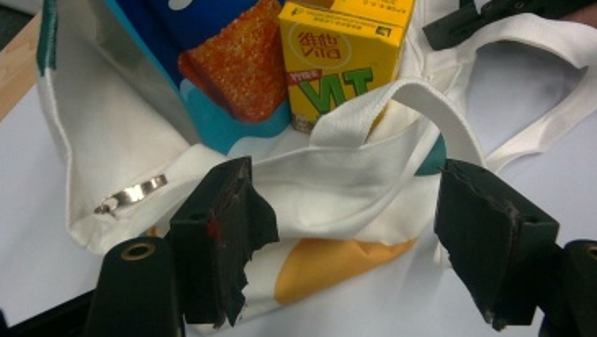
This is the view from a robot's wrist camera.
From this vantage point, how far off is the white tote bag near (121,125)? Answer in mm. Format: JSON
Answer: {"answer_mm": 197}
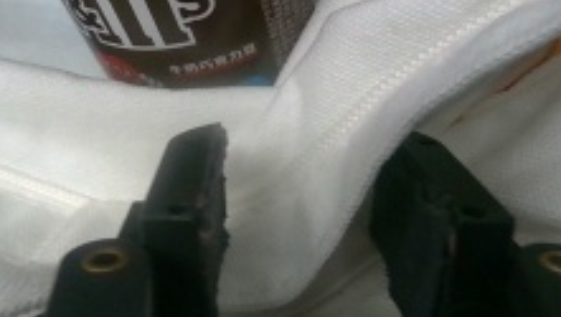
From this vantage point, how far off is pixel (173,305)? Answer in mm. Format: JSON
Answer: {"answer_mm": 69}
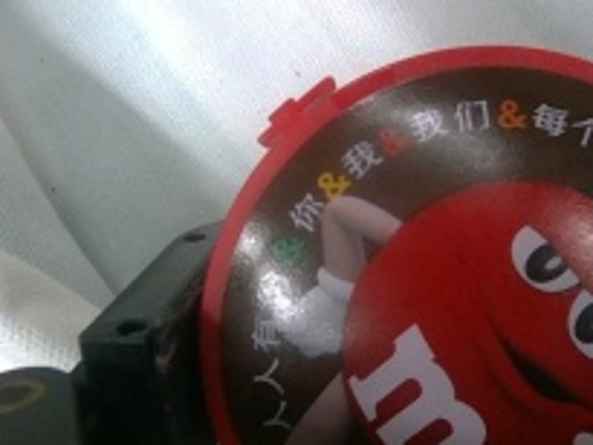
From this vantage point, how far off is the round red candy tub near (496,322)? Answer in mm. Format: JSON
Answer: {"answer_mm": 59}
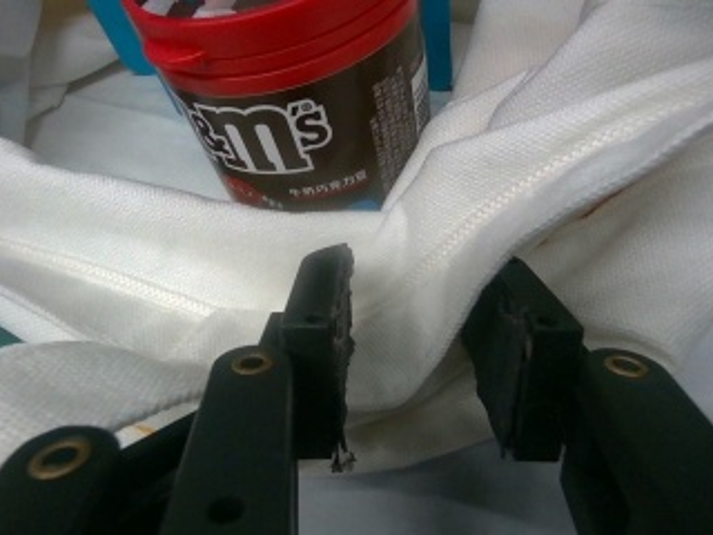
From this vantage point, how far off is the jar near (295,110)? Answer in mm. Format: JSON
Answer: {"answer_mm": 99}
